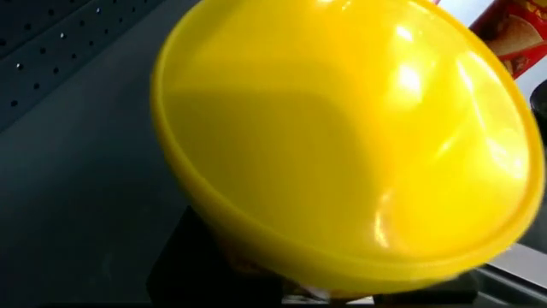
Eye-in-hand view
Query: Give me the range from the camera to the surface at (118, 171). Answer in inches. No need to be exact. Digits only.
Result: 10
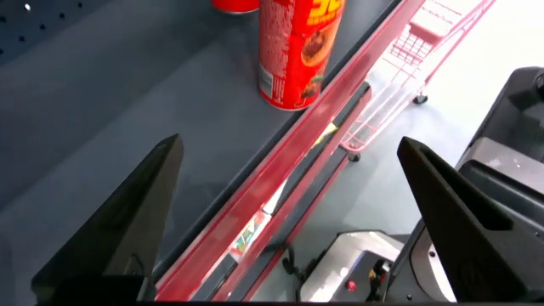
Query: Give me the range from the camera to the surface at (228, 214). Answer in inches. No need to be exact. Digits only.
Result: 9
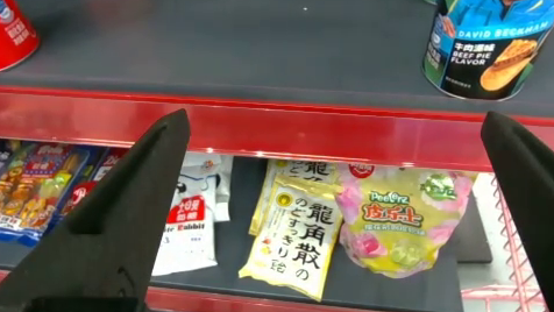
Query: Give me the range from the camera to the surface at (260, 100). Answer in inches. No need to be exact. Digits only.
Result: 10
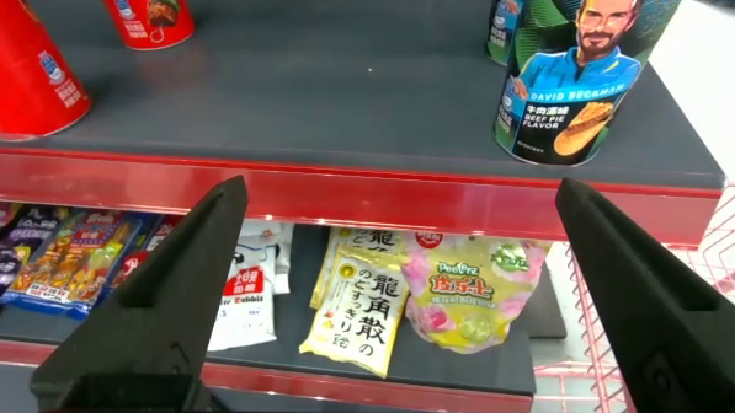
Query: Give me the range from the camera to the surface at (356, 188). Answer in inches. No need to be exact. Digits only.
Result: 10
